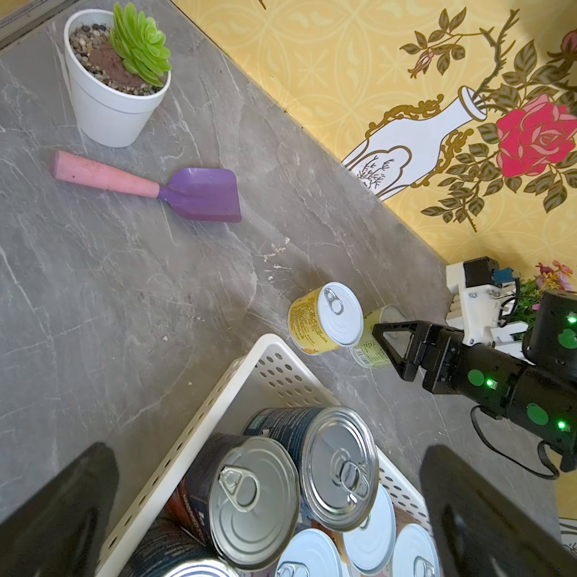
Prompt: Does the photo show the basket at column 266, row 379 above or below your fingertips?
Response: Above

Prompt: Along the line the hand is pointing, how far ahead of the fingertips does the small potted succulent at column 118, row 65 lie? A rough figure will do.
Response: About 0.29 m

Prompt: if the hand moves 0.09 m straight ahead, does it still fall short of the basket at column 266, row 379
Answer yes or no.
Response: Yes

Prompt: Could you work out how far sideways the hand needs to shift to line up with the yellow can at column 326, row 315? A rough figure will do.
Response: Right: 0.07 m

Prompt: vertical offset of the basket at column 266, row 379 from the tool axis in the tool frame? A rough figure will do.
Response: Down: 0.16 m

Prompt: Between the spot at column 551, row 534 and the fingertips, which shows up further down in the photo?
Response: The spot at column 551, row 534

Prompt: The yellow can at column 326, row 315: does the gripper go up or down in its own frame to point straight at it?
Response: Down

